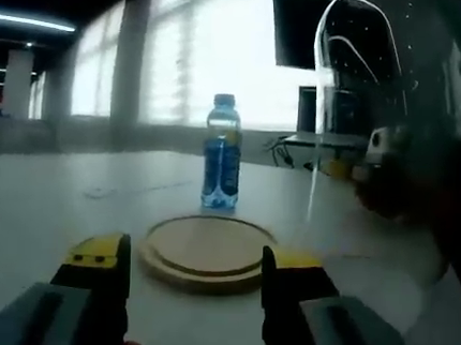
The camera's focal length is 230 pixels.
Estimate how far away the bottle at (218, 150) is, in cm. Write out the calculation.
Actual span ~ 6.4 cm
Edge pixels: (203, 150), (239, 151)
Span in the image = sqrt((239 - 203)**2 + (151 - 150)**2) = 36 px
Depth = focal length * actual span / span in the image = 230 * 6.4 / 36 = 40.9 cm
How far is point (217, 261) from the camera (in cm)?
20.7
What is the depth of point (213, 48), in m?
1.762
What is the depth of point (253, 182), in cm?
64.9
